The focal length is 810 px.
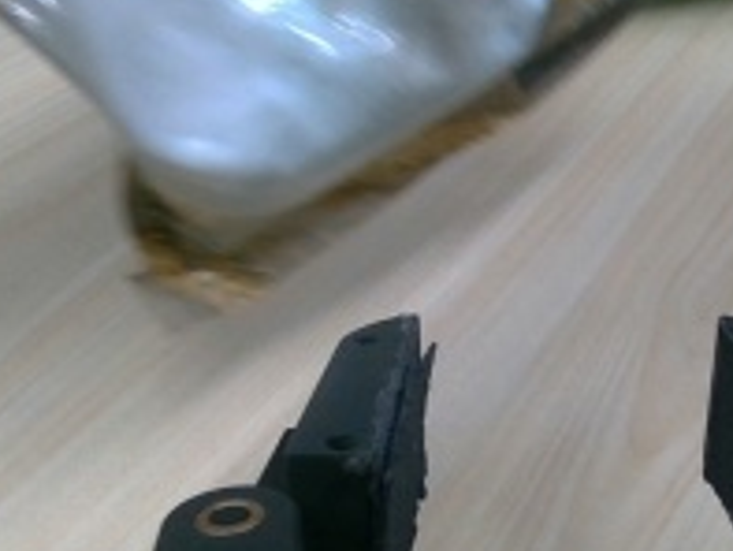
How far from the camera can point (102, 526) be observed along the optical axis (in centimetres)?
18.9

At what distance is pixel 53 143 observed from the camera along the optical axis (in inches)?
11.45

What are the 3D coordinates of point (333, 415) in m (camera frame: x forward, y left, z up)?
(0.080, 0.003, -0.014)

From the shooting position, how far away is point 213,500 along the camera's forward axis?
7.3 centimetres

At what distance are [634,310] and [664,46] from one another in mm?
147

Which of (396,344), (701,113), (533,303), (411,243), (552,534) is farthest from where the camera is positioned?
(701,113)

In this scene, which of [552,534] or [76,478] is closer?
[552,534]

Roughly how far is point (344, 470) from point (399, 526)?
0.012m

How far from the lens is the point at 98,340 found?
228mm

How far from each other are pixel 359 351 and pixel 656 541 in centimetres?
11.4

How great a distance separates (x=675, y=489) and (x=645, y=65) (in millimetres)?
187

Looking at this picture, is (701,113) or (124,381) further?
(701,113)

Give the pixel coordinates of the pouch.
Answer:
[273, 53]

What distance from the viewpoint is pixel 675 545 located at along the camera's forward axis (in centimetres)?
17.1

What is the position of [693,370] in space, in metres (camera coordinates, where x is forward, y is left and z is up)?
(0.205, -0.087, -0.025)

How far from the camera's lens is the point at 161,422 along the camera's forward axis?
8.18 inches

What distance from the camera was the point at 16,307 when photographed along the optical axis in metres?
0.238

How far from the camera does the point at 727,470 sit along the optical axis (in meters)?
0.096
